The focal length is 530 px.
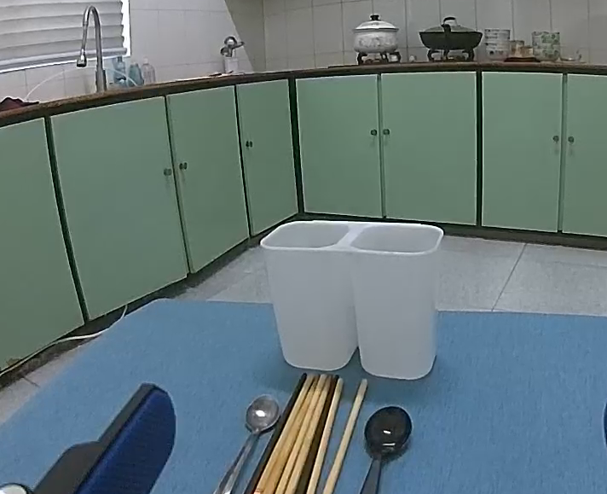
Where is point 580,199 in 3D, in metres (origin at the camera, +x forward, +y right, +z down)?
(1.956, 1.142, -0.202)

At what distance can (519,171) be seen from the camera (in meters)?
2.067

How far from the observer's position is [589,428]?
0.341 metres

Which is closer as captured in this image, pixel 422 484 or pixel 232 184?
pixel 422 484

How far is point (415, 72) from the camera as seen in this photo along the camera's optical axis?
7.112 ft

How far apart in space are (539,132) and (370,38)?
0.967 meters

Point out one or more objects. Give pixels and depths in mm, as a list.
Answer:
- chopsticks [287, 490]: 328 mm
- black spoon [377, 477]: 329 mm
- holder [355, 306]: 439 mm

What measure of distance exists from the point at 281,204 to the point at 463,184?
2.887ft

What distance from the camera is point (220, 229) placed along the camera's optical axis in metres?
2.171

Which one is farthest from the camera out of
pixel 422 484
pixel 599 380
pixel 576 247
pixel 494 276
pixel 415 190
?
pixel 415 190

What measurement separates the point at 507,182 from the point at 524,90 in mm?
408

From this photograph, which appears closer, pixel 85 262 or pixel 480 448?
pixel 480 448

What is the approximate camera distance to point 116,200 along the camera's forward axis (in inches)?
66.91

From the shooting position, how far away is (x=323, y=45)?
2.914 metres

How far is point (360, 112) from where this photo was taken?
2375 millimetres

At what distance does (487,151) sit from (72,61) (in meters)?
1.845

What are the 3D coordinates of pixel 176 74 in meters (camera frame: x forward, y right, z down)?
(2.543, -0.671, -0.871)

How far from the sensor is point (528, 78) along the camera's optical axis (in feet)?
6.284
